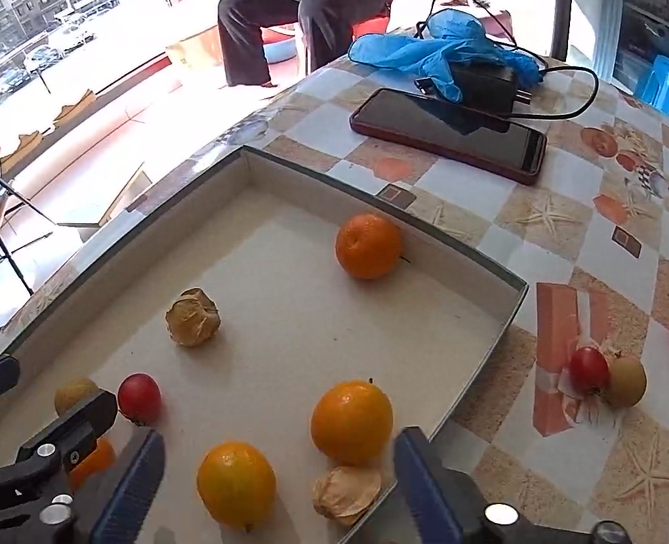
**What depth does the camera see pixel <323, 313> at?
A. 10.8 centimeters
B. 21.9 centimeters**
B. 21.9 centimeters

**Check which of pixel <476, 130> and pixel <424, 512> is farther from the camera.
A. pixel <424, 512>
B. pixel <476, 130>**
B. pixel <476, 130>

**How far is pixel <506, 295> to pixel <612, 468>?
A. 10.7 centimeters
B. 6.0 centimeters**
A. 10.7 centimeters

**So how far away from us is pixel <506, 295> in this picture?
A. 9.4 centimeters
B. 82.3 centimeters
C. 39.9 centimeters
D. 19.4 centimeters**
D. 19.4 centimeters

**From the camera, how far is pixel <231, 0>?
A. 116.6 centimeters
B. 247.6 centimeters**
A. 116.6 centimeters

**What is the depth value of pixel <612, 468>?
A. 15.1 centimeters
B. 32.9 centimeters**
A. 15.1 centimeters

